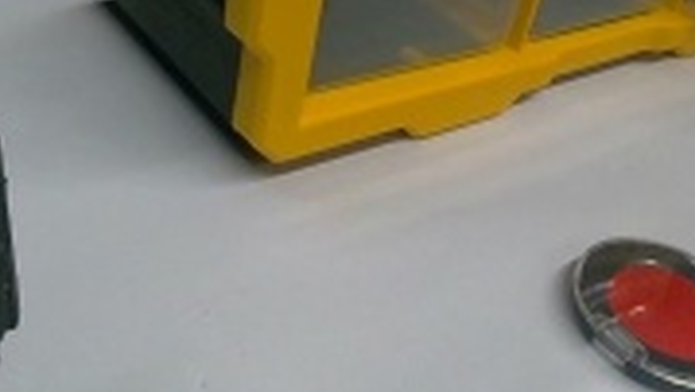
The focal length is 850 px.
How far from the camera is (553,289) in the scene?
28.4cm

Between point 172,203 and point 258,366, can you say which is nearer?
point 258,366

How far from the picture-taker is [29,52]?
1.098ft

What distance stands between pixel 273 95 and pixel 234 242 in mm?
49

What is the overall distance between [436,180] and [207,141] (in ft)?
0.284

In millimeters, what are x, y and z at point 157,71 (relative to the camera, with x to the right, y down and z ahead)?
(-77, -51, 340)

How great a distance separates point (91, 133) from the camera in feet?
0.990

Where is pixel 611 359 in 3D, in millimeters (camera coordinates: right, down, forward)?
(81, 49, 264)

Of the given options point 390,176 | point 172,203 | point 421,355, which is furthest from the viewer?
point 390,176

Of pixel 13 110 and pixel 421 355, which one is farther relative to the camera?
pixel 13 110

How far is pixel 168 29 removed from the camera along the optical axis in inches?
12.35

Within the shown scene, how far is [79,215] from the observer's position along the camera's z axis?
27.0cm

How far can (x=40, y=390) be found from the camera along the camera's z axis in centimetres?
21.9

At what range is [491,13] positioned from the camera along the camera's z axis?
339mm

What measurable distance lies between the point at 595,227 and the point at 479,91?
71mm

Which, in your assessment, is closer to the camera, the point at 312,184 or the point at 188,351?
the point at 188,351

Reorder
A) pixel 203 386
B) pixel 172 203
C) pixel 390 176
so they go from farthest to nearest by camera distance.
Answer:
1. pixel 390 176
2. pixel 172 203
3. pixel 203 386

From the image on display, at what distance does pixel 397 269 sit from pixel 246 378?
0.067m

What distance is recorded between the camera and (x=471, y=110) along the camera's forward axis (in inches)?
13.66

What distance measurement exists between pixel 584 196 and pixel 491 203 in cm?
4.1

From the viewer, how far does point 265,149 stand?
11.22 inches

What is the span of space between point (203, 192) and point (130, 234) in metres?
0.033

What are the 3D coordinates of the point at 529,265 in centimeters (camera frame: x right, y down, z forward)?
(6.2, 2.3, 29.1)
